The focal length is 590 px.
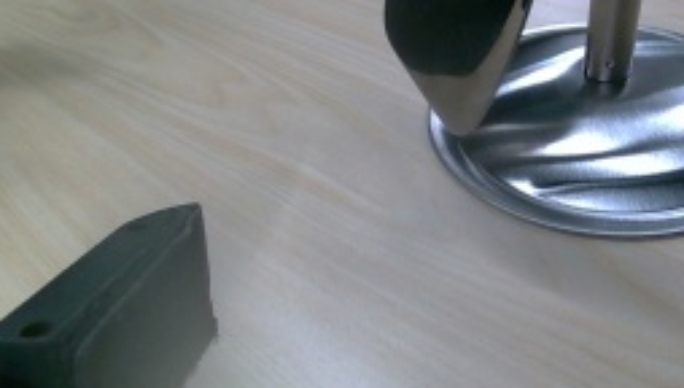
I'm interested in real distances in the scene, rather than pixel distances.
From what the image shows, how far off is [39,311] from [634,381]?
148mm

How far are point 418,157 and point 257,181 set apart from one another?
2.65 inches

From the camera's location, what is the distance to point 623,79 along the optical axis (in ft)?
0.724

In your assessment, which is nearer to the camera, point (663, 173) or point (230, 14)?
point (663, 173)

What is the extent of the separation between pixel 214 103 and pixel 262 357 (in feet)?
0.494

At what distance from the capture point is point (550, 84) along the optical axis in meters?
0.247

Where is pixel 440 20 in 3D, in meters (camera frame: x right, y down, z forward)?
(0.029, -0.051, 0.169)

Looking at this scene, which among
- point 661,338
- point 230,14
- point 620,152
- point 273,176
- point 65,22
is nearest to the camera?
point 661,338

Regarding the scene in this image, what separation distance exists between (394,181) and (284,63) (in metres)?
0.117

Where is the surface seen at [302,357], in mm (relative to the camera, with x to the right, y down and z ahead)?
(-11, 50, 183)

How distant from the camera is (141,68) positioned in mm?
337

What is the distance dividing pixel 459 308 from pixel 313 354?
0.047 metres

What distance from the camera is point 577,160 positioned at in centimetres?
21.4

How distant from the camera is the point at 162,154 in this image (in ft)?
0.897

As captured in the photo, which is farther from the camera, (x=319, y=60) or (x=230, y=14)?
(x=230, y=14)

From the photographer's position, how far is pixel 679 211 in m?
0.188

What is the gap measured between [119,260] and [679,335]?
155 mm

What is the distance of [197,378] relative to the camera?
18.5 centimetres

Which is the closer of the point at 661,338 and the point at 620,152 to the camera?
the point at 661,338

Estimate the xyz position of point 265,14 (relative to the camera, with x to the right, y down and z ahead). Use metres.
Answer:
(-0.045, -0.108, 0.361)

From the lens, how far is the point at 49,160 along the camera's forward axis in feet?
0.940

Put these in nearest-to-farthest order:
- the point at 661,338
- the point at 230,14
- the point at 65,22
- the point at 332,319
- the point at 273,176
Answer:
the point at 661,338, the point at 332,319, the point at 273,176, the point at 230,14, the point at 65,22

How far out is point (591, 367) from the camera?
0.160 m
